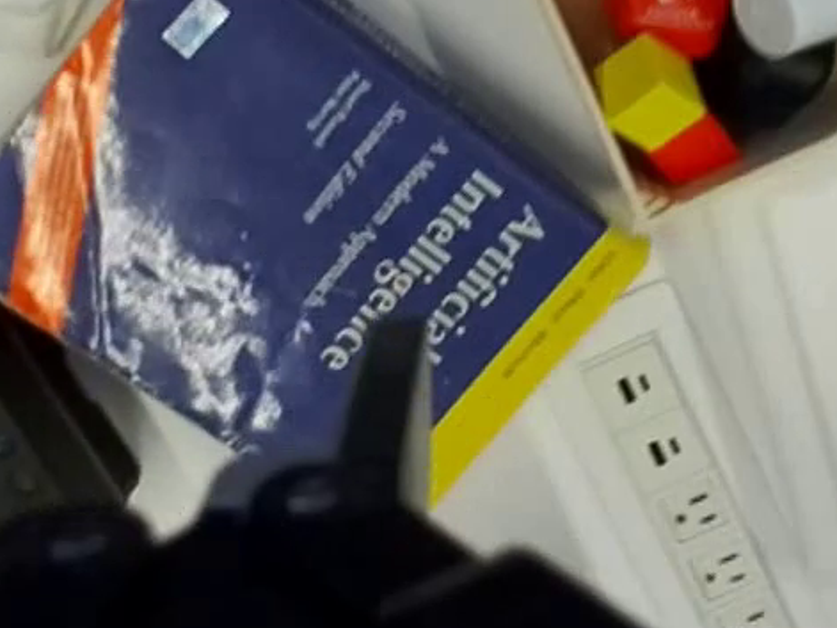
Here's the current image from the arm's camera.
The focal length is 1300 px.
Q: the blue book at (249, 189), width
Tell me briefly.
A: Looks like 0.243m.
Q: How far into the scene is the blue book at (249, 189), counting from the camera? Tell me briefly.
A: 0.550m from the camera.
